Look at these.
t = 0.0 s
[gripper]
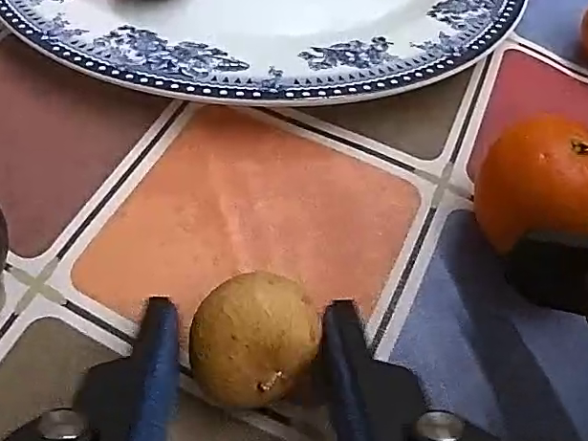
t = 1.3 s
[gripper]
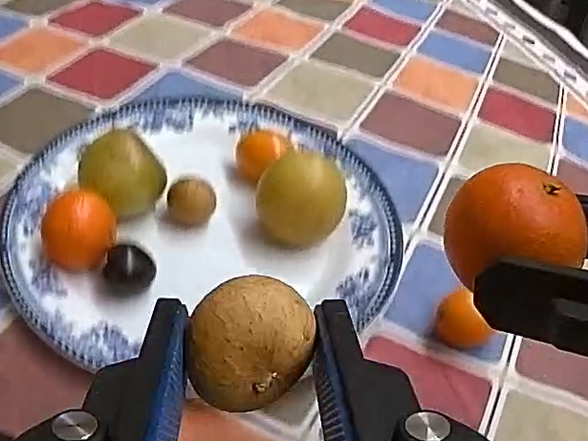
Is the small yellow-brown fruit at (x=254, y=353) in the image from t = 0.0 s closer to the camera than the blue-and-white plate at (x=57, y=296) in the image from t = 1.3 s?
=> Yes.
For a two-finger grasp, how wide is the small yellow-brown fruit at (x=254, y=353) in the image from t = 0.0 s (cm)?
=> Roughly 2.5 cm.
